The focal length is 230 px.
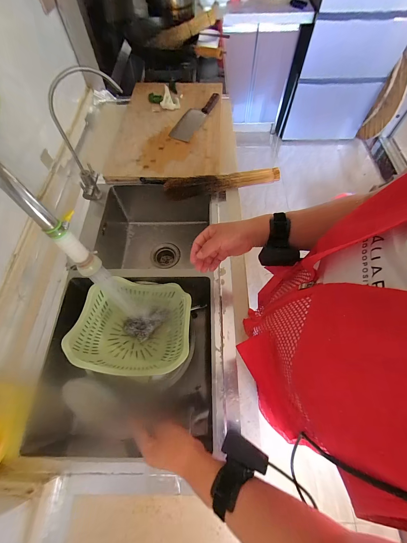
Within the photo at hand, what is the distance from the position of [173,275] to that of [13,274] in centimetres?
40.1

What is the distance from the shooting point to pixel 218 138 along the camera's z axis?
933 millimetres

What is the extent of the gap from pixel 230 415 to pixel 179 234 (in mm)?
654

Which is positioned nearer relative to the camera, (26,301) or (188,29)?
(26,301)

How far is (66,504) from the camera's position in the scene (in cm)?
42.1

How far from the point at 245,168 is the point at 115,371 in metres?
2.227

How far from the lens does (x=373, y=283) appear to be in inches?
9.01

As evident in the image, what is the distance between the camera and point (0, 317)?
22.17 inches

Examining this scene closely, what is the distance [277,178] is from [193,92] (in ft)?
2.028

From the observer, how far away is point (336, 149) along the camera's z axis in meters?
2.189

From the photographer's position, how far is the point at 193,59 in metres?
1.251

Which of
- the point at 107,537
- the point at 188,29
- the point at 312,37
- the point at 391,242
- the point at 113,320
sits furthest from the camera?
the point at 312,37

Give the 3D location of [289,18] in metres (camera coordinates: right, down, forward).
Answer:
(0.591, -1.727, 1.594)

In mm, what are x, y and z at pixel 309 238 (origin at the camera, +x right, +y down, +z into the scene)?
(194, -60, 427)

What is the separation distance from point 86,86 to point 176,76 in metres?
0.576

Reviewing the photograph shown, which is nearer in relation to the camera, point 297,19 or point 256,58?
point 297,19

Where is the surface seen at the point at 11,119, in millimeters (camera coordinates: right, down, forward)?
(-521, -410, 631)

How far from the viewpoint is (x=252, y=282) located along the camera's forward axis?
1.551m

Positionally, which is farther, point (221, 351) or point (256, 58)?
point (256, 58)

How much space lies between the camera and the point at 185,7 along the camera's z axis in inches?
50.09

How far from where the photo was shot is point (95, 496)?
16.62 inches

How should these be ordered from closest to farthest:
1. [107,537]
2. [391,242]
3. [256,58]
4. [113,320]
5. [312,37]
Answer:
1. [391,242]
2. [107,537]
3. [113,320]
4. [312,37]
5. [256,58]

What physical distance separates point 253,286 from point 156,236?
85.2 centimetres
